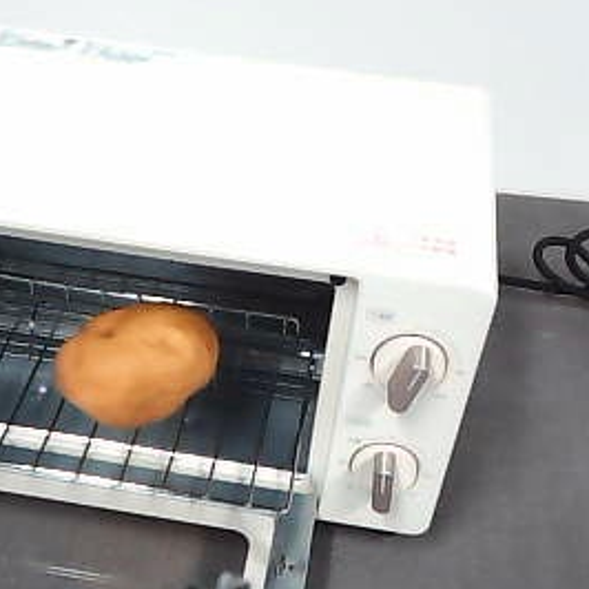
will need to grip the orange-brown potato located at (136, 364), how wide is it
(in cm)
6.3
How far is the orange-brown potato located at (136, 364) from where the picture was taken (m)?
0.514
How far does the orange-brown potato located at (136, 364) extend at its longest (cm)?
8.8
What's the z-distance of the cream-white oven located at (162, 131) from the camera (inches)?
21.1
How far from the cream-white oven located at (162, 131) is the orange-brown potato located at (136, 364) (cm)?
12.8
